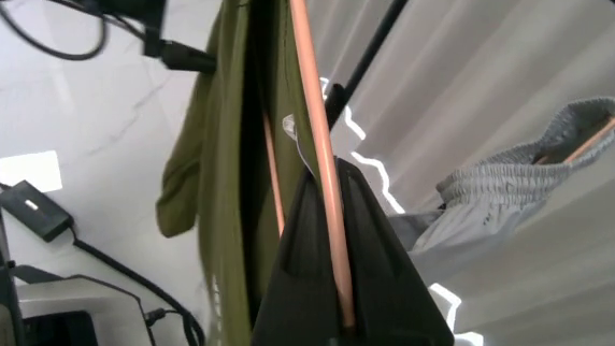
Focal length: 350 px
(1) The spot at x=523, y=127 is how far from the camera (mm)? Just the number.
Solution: 1020
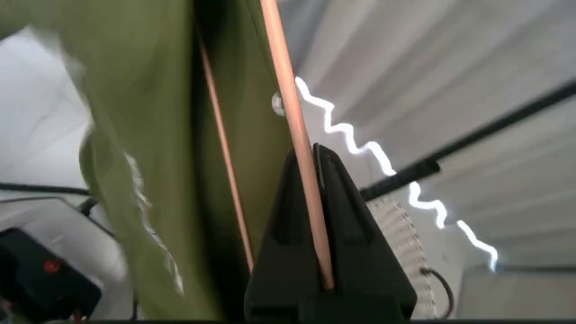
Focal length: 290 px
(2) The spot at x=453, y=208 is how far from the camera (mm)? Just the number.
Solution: 1494
